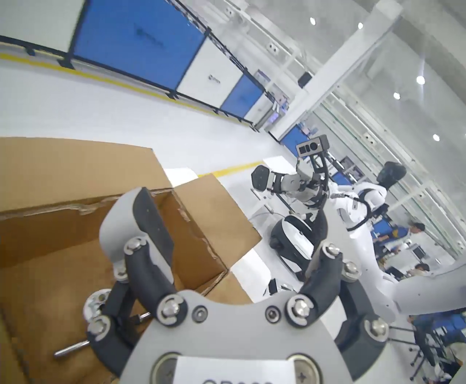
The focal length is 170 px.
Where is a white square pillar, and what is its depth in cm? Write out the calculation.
Location: (328, 73)
Endpoints: (326, 61), (345, 76)
Span in the image = sqrt((345 - 326)^2 + (76 - 61)^2) = 24 px
Actual span ≈ 79.4 cm
Distance = focal length * actual span / span in the image = 170 * 79.4 / 24 = 562.4 cm
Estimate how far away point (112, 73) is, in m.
2.051
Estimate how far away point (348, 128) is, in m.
7.127
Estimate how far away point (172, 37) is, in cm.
208.6
